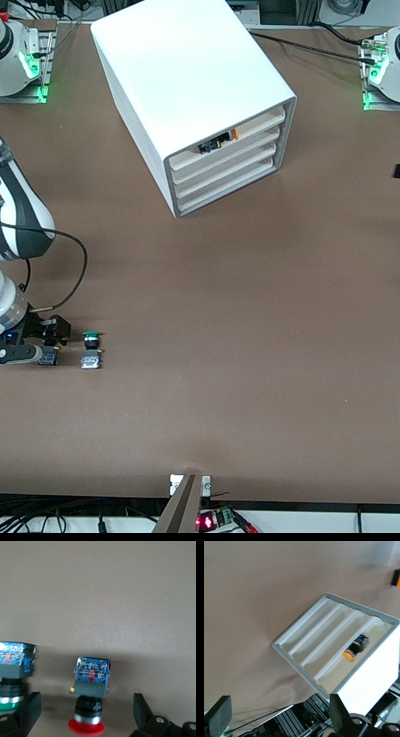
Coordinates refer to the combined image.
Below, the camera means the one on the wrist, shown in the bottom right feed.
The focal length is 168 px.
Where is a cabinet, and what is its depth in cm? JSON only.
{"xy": [368, 672], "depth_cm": 44.3}
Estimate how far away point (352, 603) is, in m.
0.53
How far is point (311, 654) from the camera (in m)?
0.50
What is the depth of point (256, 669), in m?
0.61
